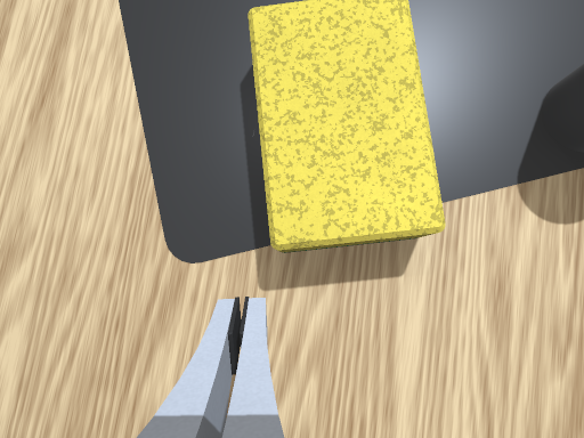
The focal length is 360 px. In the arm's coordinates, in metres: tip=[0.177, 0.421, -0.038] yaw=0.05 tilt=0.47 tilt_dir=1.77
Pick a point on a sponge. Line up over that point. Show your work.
Sponge: pixel (342, 124)
Spot straight below the gripper: (265, 299)
Error right in the picture ≈ 0.035 m
Error up in the picture ≈ 0.065 m
Picture right, in the arm's axes = (cos(yaw), sin(yaw)) = (cos(0.05), sin(0.05)) = (0.999, 0.050)
Picture up, in the arm's axes = (-sin(yaw), cos(yaw)) = (-0.050, 0.999)
Move = error right × picture right + error up × picture up = 0.035 × (0.999, 0.050) + 0.065 × (-0.050, 0.999) = (0.032, 0.067) m
New position = tip + move = (0.177, 0.421) + (0.032, 0.067) = (0.209, 0.488) m
Length of the move = √(0.032² + 0.067²) = 0.074 m
Lined up already (within 0.02 m)? 0.074 ≥ 0.02, so no
